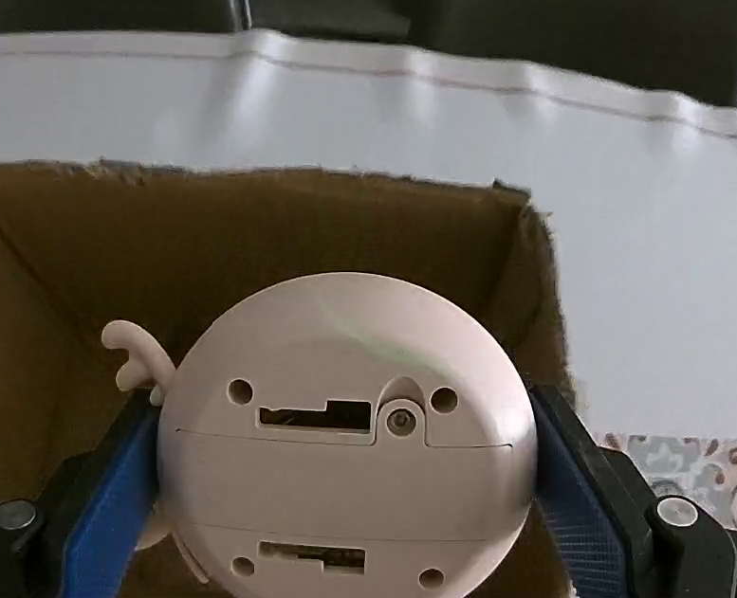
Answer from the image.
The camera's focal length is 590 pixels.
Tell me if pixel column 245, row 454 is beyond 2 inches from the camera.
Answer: yes
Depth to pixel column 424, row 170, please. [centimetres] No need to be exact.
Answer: 39 centimetres
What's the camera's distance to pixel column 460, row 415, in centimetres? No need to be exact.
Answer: 9 centimetres
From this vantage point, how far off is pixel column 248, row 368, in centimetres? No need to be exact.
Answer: 9 centimetres
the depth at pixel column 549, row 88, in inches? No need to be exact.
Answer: 17 inches
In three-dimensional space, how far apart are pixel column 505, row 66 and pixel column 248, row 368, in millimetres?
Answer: 419 millimetres
